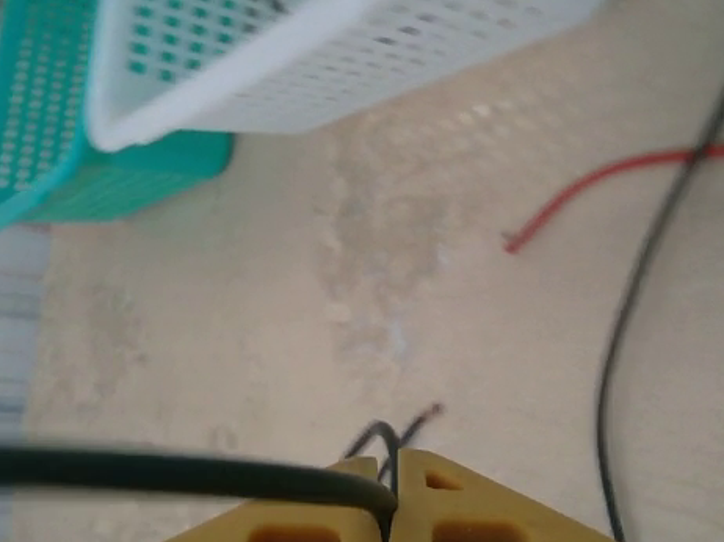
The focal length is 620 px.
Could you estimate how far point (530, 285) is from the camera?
0.229m

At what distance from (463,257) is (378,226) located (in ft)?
0.182

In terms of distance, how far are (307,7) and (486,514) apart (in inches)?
5.88

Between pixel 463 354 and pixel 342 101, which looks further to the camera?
pixel 342 101

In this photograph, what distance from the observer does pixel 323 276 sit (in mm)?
321

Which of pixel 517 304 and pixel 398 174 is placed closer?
pixel 517 304

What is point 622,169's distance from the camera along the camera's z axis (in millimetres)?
208

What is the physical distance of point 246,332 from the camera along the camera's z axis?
0.365 meters

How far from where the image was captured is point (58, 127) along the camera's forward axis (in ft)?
1.771

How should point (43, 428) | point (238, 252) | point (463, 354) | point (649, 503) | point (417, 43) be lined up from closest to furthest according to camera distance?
point (649, 503), point (417, 43), point (463, 354), point (238, 252), point (43, 428)

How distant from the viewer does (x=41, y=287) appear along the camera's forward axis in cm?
74.2

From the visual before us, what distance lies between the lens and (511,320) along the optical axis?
232mm

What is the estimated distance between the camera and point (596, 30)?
0.225m

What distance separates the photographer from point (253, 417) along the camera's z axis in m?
0.346

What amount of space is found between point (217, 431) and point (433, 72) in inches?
9.50

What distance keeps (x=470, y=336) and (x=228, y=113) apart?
0.147 metres

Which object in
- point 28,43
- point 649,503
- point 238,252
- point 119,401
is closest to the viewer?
point 649,503

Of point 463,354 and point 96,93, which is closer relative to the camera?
point 463,354

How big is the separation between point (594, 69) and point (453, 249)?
0.088 meters

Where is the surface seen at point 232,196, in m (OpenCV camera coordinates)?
(-0.084, -0.048, 0.404)

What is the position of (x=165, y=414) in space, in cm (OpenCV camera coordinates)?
(-13.3, 9.7, 42.4)

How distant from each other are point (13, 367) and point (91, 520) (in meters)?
0.309

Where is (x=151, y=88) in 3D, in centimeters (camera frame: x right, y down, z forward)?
(-10.7, -9.3, 31.5)
